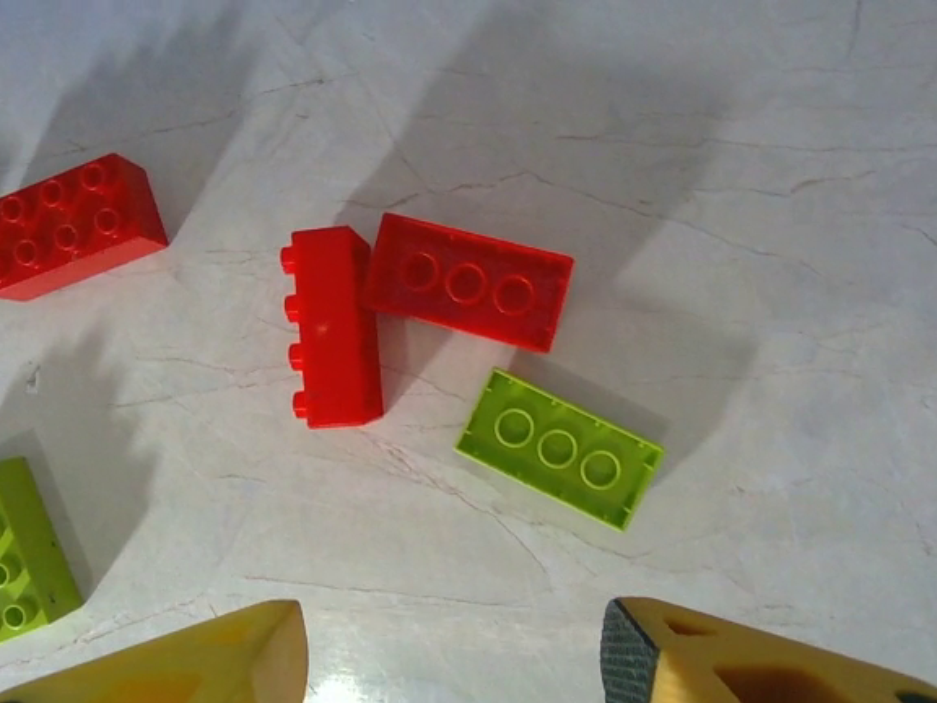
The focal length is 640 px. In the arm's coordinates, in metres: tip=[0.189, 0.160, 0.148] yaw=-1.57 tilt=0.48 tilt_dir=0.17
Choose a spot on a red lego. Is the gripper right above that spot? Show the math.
Red lego: pixel (85, 220)
Where the gripper would land: (487, 494)
Gap right in the image ≈ -0.138 m
Gap up in the image ≈ 0.099 m
Image right, in the arm's axes = (cos(yaw), sin(yaw)) = (cos(-1.57), sin(-1.57)) = (0.001, -1.000)
Image up, in the arm's axes = (-sin(yaw), cos(yaw)) = (1.000, 0.001)
Move = gap right * image right + gap up * image up = -0.138 * (0.001, -1.000) + 0.099 * (1.000, 0.001) = (0.099, 0.138) m
New position = tip + move = (0.189, 0.160) + (0.099, 0.138) = (0.288, 0.298) m
Distance to move = sqrt(0.099^2 + 0.138^2) = 0.170 m
Lined up (within 0.02 m)? 0.170 >= 0.02, so no
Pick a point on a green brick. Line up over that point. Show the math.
Green brick: pixel (529, 435)
Where the gripper would land: (487, 494)
Gap right in the image ≈ 0.015 m
Gap up in the image ≈ 0.022 m
Image right, in the arm's axes = (cos(yaw), sin(yaw)) = (cos(-1.57), sin(-1.57)) = (0.001, -1.000)
Image up, in the arm's axes = (-sin(yaw), cos(yaw)) = (1.000, 0.001)
Move = gap right * image right + gap up * image up = 0.015 * (0.001, -1.000) + 0.022 * (1.000, 0.001) = (0.022, -0.015) m
New position = tip + move = (0.189, 0.160) + (0.022, -0.015) = (0.211, 0.145) m
Distance to move = sqrt(0.022^2 + (-0.015)^2) = 0.027 m
Lined up before the move (within 0.02 m)? 0.027 >= 0.02, so no
